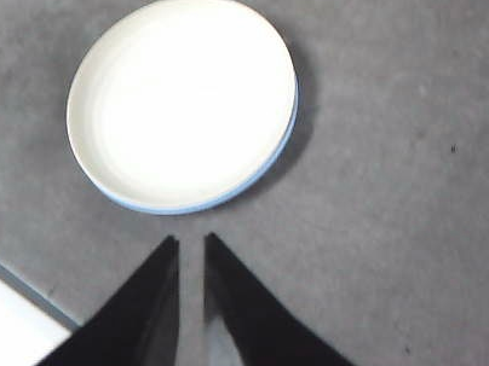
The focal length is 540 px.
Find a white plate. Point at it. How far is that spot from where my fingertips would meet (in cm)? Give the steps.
Where the fingertips would meet: pixel (193, 253), depth ≈ 12.3 cm
White plate: pixel (183, 100), depth ≈ 48.7 cm
Ahead = object depth - fingertip depth = 48.7 - 12.3 = 36.4 cm
Right of the fingertips ≈ -0.6 cm
Down from the fingertips ≈ -4.9 cm
Straight-line distance = √(ahead² + right² + down²) = √(36.4² + (-0.6)² + (-4.9)²) = 36.7 cm
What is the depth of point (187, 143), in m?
0.46
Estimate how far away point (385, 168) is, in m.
0.41
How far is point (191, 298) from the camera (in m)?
0.41
